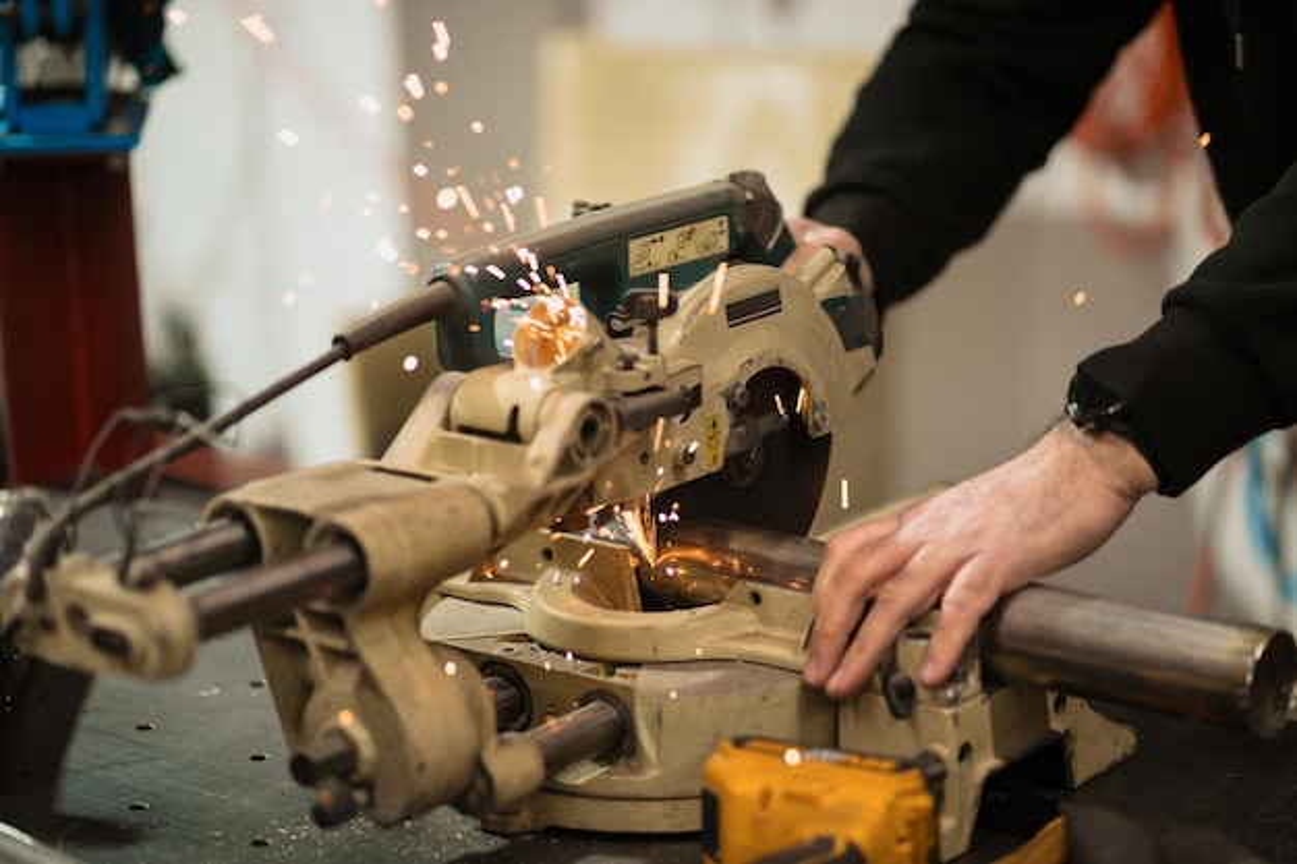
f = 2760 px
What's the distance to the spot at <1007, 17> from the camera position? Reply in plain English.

About 6 ft from the camera.

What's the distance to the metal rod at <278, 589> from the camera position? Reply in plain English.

About 4 ft from the camera.

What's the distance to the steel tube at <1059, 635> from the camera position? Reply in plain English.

About 4 ft from the camera.

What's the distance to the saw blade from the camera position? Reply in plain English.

About 5 ft from the camera.

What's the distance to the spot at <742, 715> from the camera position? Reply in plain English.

About 5 ft from the camera.

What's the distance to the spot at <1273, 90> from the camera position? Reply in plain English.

About 6 ft from the camera.

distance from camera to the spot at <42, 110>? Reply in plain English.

Estimated at 7 ft.

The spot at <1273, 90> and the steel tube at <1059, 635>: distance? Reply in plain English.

Looks like 2 ft.

